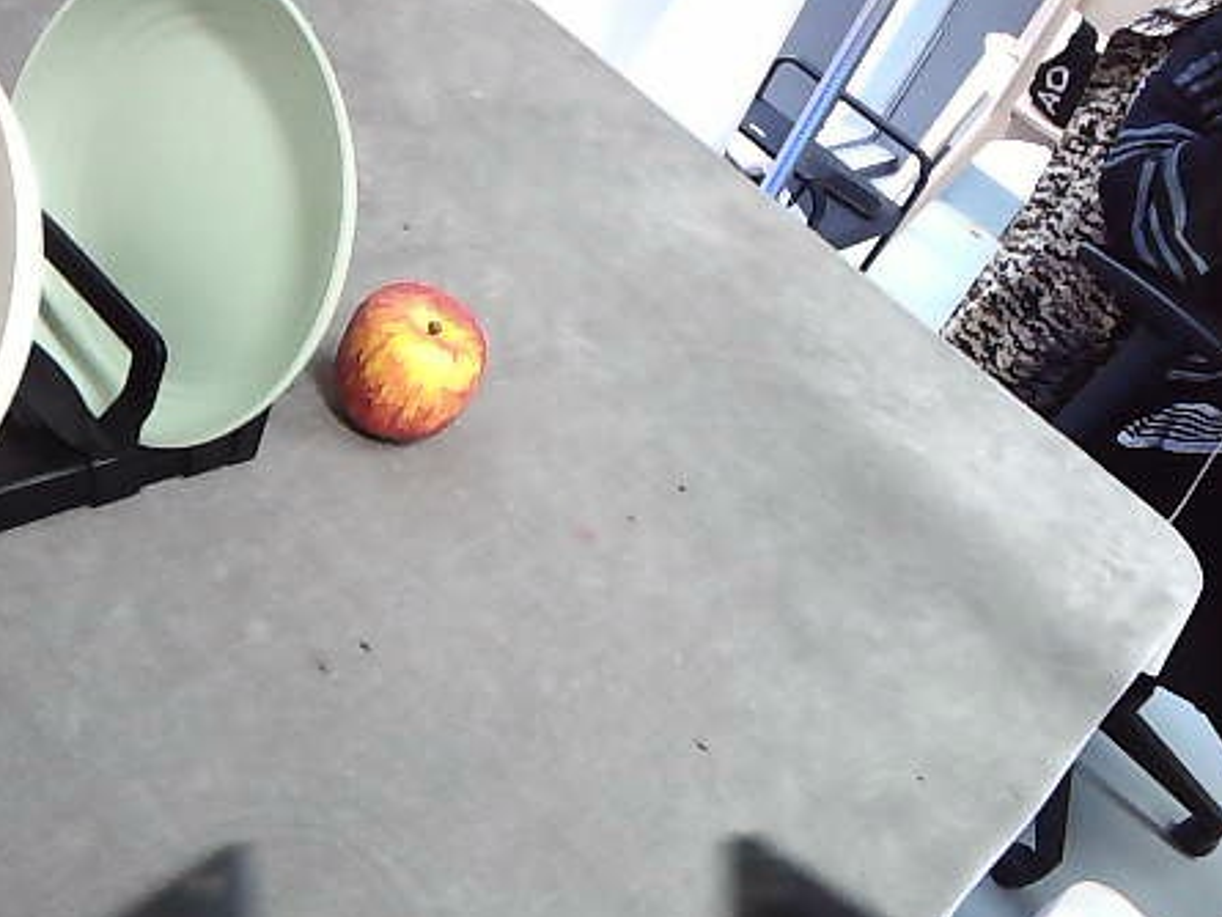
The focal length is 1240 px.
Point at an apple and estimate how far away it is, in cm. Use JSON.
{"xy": [410, 352], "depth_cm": 59.4}
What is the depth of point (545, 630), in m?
0.592
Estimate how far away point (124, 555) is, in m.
0.526
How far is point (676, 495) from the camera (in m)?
0.699
